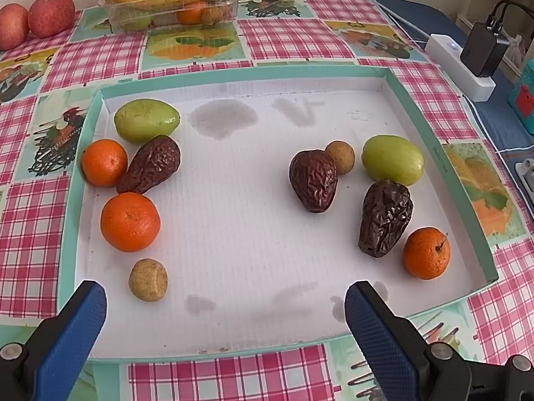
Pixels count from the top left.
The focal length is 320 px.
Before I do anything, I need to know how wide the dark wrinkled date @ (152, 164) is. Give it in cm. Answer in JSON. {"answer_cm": 2.9}
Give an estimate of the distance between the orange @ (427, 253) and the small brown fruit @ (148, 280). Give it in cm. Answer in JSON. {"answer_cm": 17.7}
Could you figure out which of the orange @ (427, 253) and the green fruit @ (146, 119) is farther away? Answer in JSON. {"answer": "green fruit"}
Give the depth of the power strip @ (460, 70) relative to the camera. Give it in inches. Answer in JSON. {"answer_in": 12.1}
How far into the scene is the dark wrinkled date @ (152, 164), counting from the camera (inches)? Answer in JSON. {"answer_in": 8.6}
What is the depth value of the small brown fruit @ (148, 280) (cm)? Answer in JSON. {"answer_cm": 18.1}
